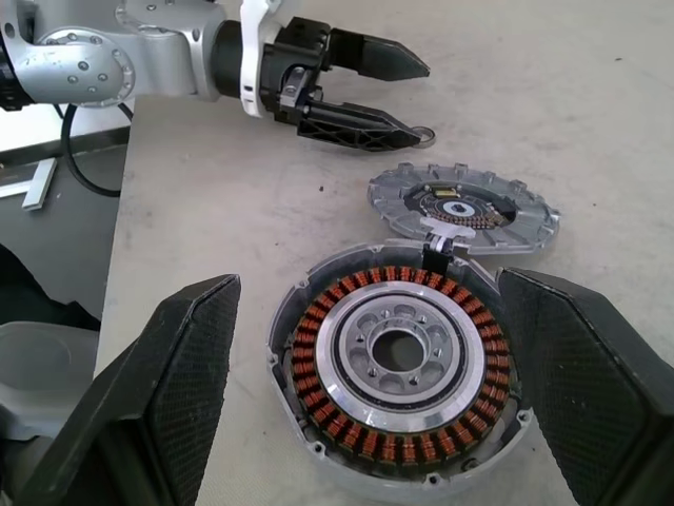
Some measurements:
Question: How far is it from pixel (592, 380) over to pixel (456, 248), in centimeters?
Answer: 9.9

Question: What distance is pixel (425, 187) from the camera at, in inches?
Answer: 8.2

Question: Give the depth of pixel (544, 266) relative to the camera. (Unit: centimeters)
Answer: 19.1

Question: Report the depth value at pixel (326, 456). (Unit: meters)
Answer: 0.122

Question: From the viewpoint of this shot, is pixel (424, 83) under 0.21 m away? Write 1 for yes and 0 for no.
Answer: 0

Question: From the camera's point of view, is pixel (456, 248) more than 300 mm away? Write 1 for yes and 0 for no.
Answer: 0

